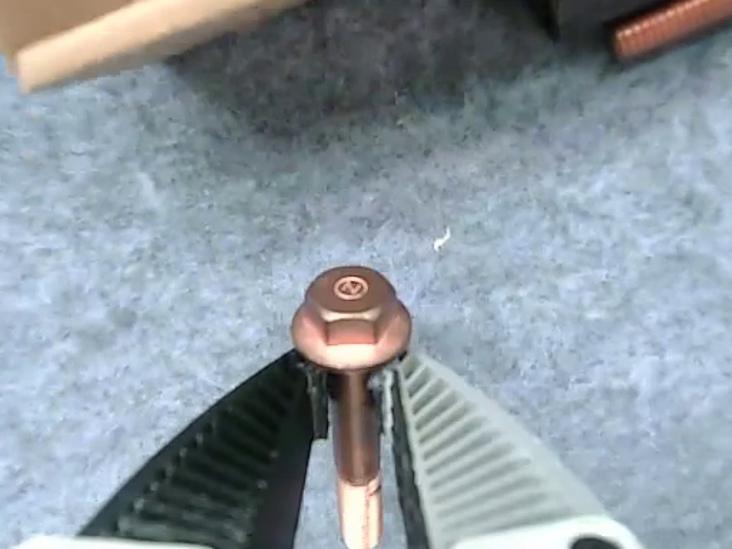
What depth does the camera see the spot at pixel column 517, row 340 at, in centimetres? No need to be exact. 15cm
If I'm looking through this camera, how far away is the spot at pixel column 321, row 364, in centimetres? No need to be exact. 12cm
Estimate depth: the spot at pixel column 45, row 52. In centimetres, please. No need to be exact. 8cm
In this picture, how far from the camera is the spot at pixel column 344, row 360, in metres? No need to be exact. 0.11m
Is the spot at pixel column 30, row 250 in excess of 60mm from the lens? yep
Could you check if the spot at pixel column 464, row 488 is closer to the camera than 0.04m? nope
